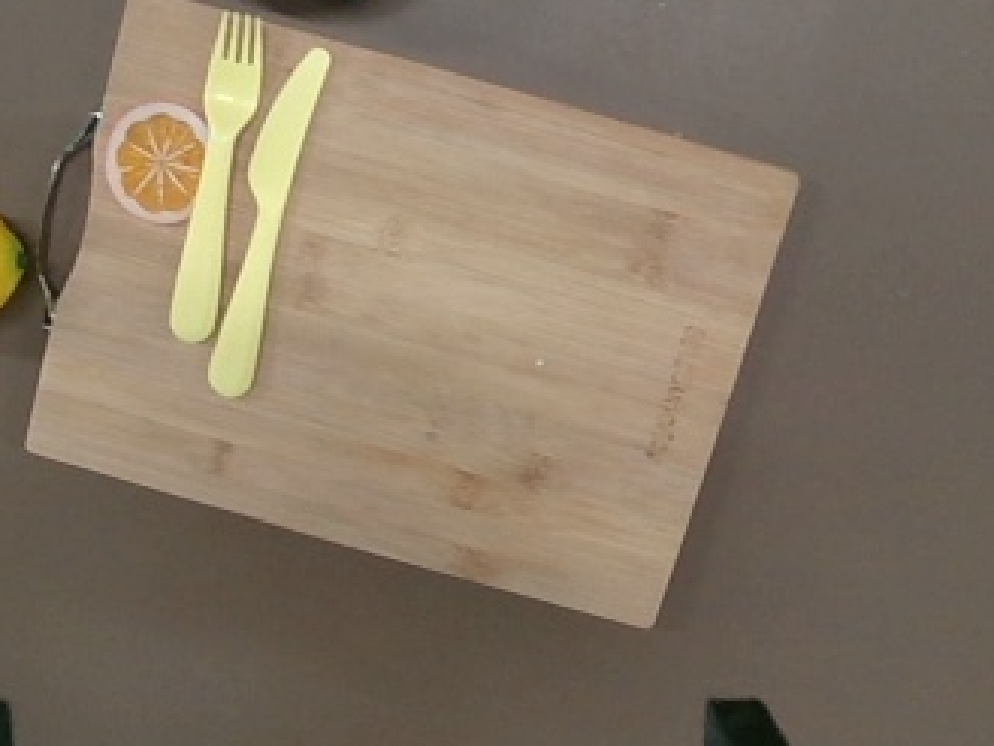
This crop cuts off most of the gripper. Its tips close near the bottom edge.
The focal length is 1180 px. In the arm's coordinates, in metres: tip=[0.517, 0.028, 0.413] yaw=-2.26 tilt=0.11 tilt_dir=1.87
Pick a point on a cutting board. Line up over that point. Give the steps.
Cutting board: at (518, 291)
Going straight down, the gripper lands at: (466, 258)
Gap right in the image ≈ 0.025 m
Gap up in the image ≈ -0.016 m
Image right, in the arm's axes = (cos(yaw), sin(yaw)) = (cos(-2.26), sin(-2.26)) = (-0.636, -0.772)
Image up, in the arm's axes = (-sin(yaw), cos(yaw)) = (0.772, -0.636)
Move = gap right × image right + gap up × image up = 0.025 × (-0.636, -0.772) + (-0.016) × (0.772, -0.636) = (-0.028, -0.009) m
New position = tip + move = (0.517, 0.028) + (-0.028, -0.009) = (0.489, 0.019) m
Length of the move = √((-0.028)² + (-0.009)²) = 0.029 m
Lined up to begin with (within 0.02 m)? 0.029 ≥ 0.02, so no
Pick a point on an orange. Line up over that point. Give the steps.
Orange: at (155, 149)
Going straight down, the gripper lands at: (466, 258)
Gap right in the image ≈ -0.147 m
Gap up in the image ≈ 0.055 m
Image right, in the arm's axes = (cos(yaw), sin(yaw)) = (cos(-2.26), sin(-2.26)) = (-0.636, -0.772)
Image up, in the arm's axes = (-sin(yaw), cos(yaw)) = (0.772, -0.636)
Move = gap right × image right + gap up × image up = -0.147 × (-0.636, -0.772) + 0.055 × (0.772, -0.636) = (0.136, 0.079) m
New position = tip + move = (0.517, 0.028) + (0.136, 0.079) = (0.653, 0.107) m
Length of the move = √(0.136² + 0.079²) = 0.157 m
Lined up to begin with (within 0.02 m)? 0.157 ≥ 0.02, so no
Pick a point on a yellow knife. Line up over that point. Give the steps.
Yellow knife: at (276, 155)
Going straight down, the gripper lands at: (466, 258)
Gap right in the image ≈ -0.090 m
Gap up in the image ≈ 0.051 m
Image right, in the arm's axes = (cos(yaw), sin(yaw)) = (cos(-2.26), sin(-2.26)) = (-0.636, -0.772)
Image up, in the arm's axes = (-sin(yaw), cos(yaw)) = (0.772, -0.636)
Move = gap right × image right + gap up × image up = -0.090 × (-0.636, -0.772) + 0.051 × (0.772, -0.636) = (0.097, 0.037) m
New position = tip + move = (0.517, 0.028) + (0.097, 0.037) = (0.614, 0.065) m
Length of the move = √(0.097² + 0.037²) = 0.104 m
Lined up to begin with (within 0.02 m)? 0.104 ≥ 0.02, so no
